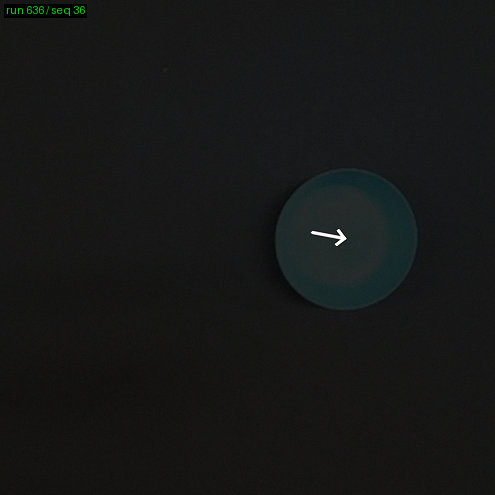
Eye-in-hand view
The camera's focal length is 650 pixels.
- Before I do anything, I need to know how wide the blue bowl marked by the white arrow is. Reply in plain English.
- I'd estimate 125 millimeters.
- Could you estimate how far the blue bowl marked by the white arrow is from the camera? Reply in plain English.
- Looks like 587 millimeters.
